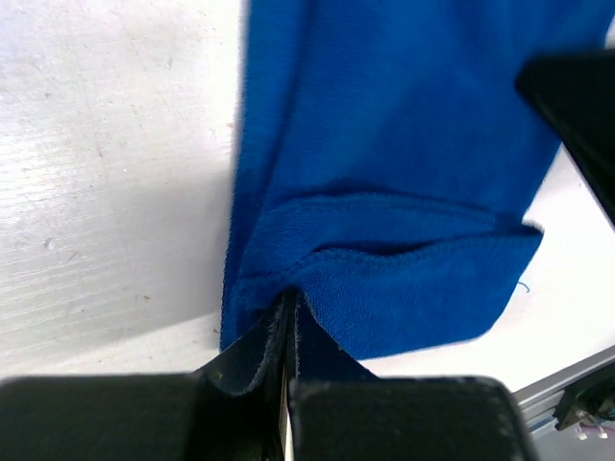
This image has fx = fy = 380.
<question>What depth does the camera see the spot at [381, 143] at in mm? Just the number.</question>
<answer>137</answer>
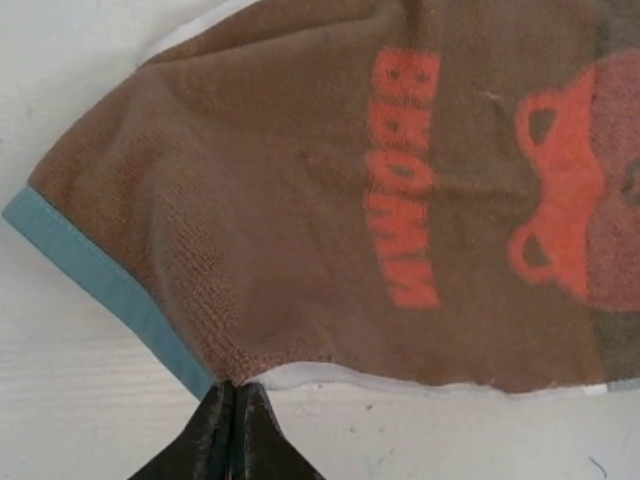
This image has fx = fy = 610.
<question>What depth does the camera see the spot at [282, 255] at in mm? Just the number.</question>
<answer>259</answer>
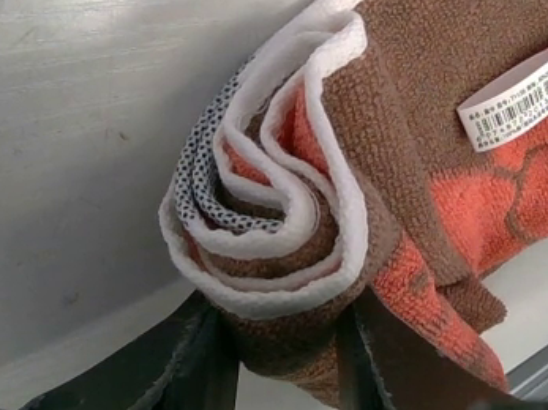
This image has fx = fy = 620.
<question>What depth does the camera see the spot at [98, 180] at in mm? Just the number.</question>
<answer>129</answer>
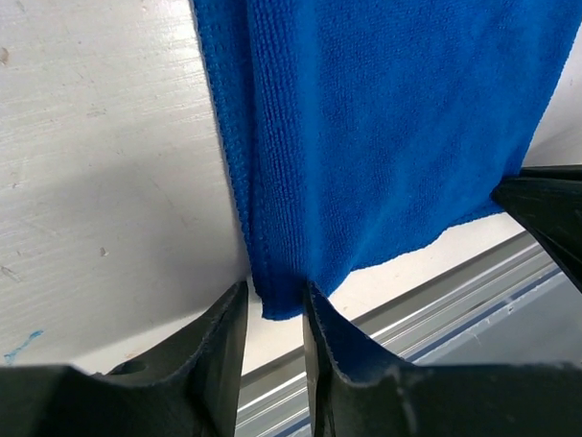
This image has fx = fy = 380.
<question>What depth does the camera see the spot at [366, 372] at in mm? Just the number.</question>
<answer>64</answer>
